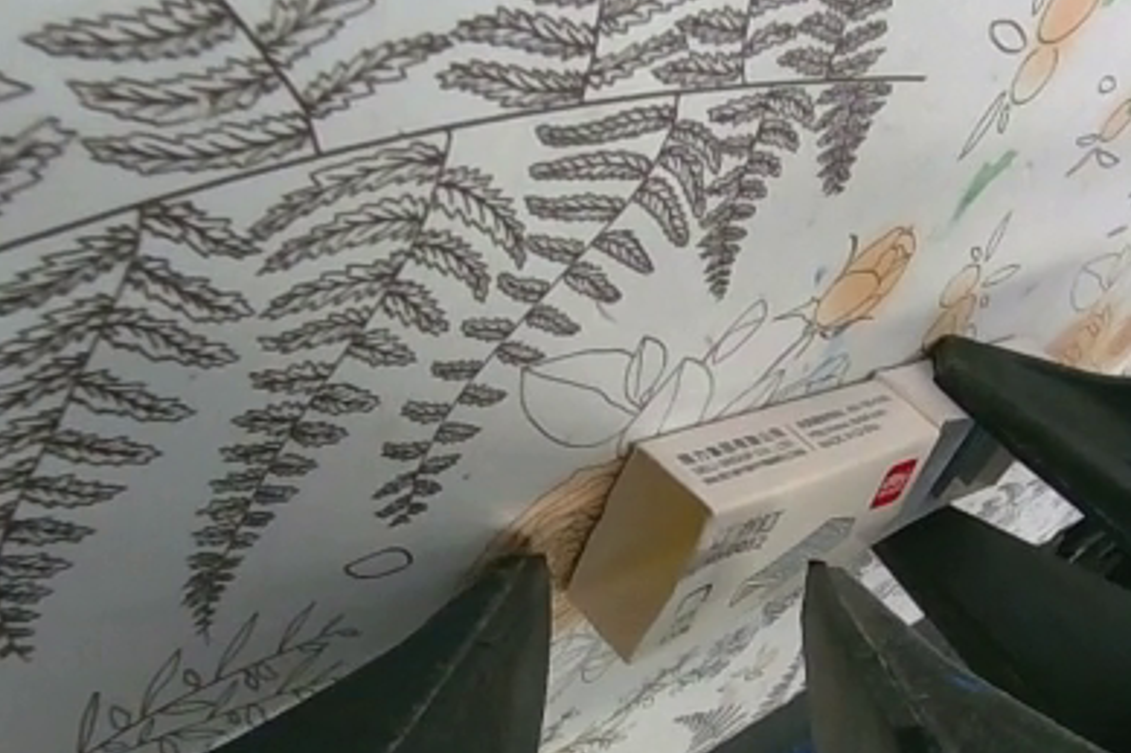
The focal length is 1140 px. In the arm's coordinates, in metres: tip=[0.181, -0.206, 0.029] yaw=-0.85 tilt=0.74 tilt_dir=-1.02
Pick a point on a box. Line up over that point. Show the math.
Box: at (716, 521)
Spot straight below the gripper: (661, 572)
Offset right in the image ≈ 0.006 m
Offset up in the image ≈ 0.010 m
Image right, in the arm's axes = (cos(yaw), sin(yaw)) = (cos(-0.85), sin(-0.85)) = (0.660, -0.751)
Image up, in the arm's axes = (-sin(yaw), cos(yaw)) = (0.751, 0.660)
Move = offset right · image right + offset up · image up = 0.006 · (0.660, -0.751) + 0.010 · (0.751, 0.660) = (0.011, 0.002) m
Target = tip + move = (0.181, -0.206) + (0.011, 0.002) = (0.192, -0.204) m
Distance to move = √(0.011² + 0.002²) = 0.011 m
Lined up before moving (within 0.02 m)? 0.011 < 0.02, so yes
